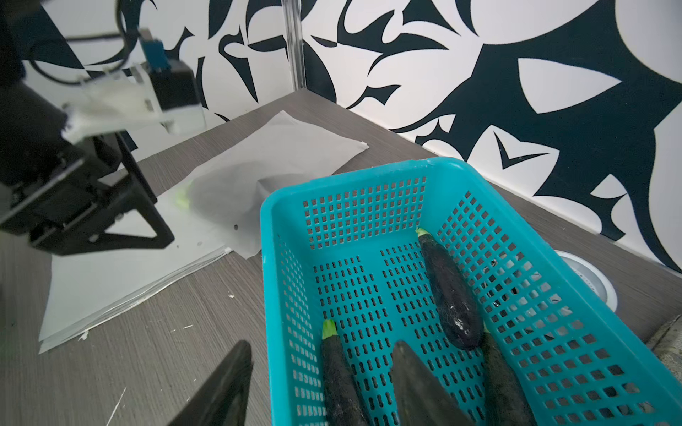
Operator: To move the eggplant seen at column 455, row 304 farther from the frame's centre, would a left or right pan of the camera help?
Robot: left
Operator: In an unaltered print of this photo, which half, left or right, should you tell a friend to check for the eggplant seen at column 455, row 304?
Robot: right
